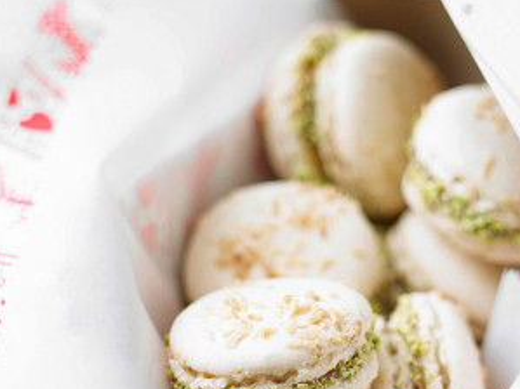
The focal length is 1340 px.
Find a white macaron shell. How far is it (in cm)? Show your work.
Pixel: (284, 238)
Edges: (190, 242), (376, 237)
Span in pixels = √((376 - 190)² + (242 - 237)²) = 186 px
Physical span ≈ 4.4 cm
Depth = focal length · physical span / span in pixels = 1340 · 4.4 / 186 = 31.7 cm
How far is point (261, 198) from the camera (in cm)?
32.3
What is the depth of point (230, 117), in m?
0.336
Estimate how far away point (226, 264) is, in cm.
31.0
